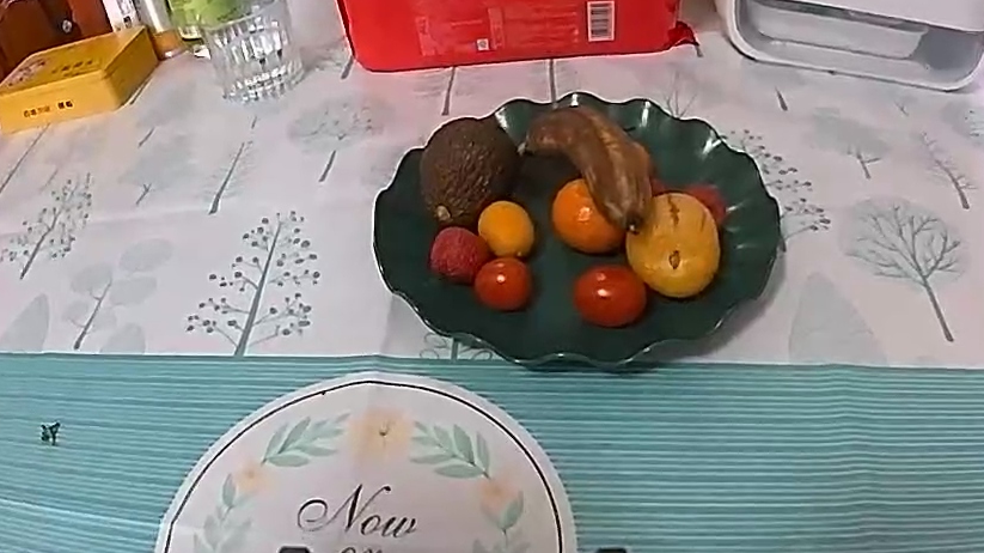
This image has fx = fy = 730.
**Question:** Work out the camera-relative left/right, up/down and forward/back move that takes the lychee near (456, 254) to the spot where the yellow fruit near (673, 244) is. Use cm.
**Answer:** 11.2cm to the right, 0.0cm up, 4.1cm back

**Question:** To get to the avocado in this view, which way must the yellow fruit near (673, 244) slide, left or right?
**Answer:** Left

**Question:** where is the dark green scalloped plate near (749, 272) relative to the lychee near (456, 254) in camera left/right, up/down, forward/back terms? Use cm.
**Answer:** 15.9cm to the right, 1.1cm down, 3.0cm back

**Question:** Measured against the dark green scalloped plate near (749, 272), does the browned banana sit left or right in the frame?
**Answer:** Left

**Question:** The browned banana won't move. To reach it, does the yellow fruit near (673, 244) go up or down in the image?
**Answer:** Up

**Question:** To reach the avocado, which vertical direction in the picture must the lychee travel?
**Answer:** Up

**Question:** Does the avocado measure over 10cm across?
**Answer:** No

